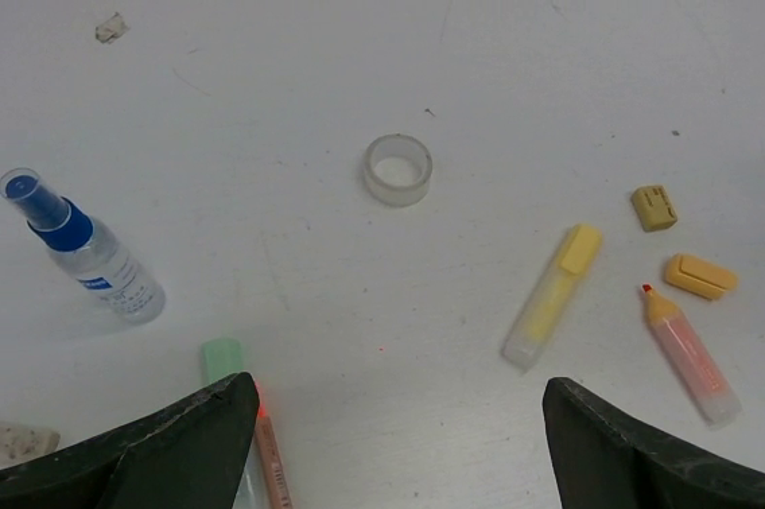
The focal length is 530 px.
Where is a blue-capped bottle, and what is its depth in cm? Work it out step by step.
Pixel: (84, 251)
Edge pixels: (59, 266), (102, 224)
Size in pixels = √((102 - 59)² + (266 - 224)²) = 60 px
Physical size ≈ 3.0 cm
Depth = focal length · physical size / size in pixels = 530 · 3.0 / 60 = 26.5 cm
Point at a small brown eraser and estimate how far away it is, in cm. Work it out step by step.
Pixel: (653, 205)
Edge pixels: (644, 186), (663, 230)
Size in pixels = √((663 - 644)² + (230 - 186)²) = 48 px
Physical size ≈ 3.6 cm
Depth = focal length · physical size / size in pixels = 530 · 3.6 / 48 = 39.8 cm
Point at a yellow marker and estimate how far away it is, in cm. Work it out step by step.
Pixel: (551, 292)
Edge pixels: (535, 285), (567, 303)
Size in pixels = √((567 - 535)² + (303 - 285)²) = 37 px
Physical size ≈ 2.5 cm
Depth = focal length · physical size / size in pixels = 530 · 2.5 / 37 = 35.8 cm
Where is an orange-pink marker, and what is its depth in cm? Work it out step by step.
Pixel: (690, 353)
Edge pixels: (644, 286), (728, 419)
Size in pixels = √((728 - 644)² + (419 - 286)²) = 157 px
Physical size ≈ 10.4 cm
Depth = focal length · physical size / size in pixels = 530 · 10.4 / 157 = 35.1 cm
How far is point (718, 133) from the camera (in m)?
0.440
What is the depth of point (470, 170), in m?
0.406
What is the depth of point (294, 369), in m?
0.340
